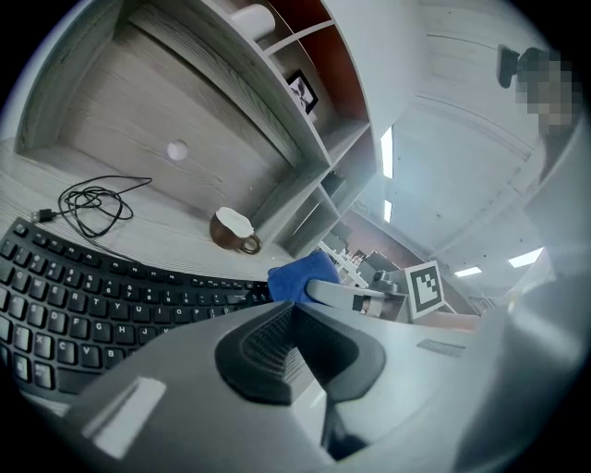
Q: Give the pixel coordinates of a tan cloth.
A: Not in view
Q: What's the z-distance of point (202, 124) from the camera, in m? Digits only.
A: 0.24
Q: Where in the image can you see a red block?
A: Not in frame
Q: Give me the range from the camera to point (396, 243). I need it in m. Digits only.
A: 4.39
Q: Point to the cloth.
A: (300, 274)
